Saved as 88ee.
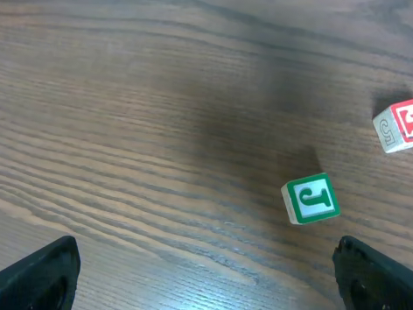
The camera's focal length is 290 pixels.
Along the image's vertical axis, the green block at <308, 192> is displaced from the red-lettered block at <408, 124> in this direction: down.
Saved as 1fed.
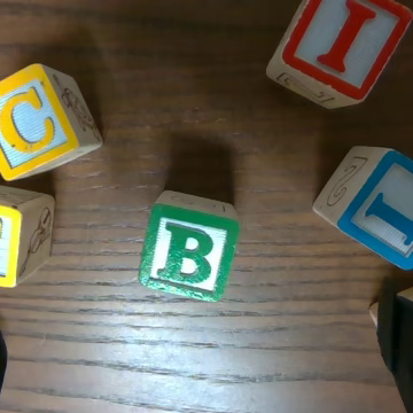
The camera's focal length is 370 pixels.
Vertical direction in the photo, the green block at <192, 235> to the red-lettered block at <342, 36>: up.
